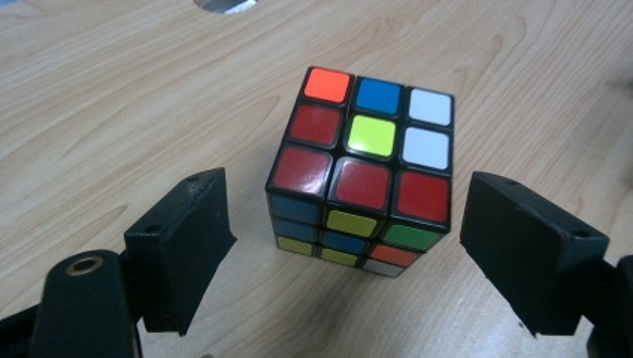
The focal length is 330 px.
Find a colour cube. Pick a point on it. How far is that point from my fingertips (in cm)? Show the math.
Where the fingertips would meet: pixel (344, 200), depth ≈ 11.4 cm
Colour cube: pixel (359, 182), depth ≈ 9.9 cm
Forward = object depth − fingertip depth = 9.9 − 11.4 = -1.5 cm
Right of the fingertips ≈ 0.3 cm
Down from the fingertips ≈ -0.6 cm
Straight-line distance = √(forward² + right² + down²) = √((-1.5)² + 0.3² + (-0.6)²) = 1.6 cm
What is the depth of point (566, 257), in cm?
6.4
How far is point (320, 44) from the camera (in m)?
0.213
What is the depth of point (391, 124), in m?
0.110
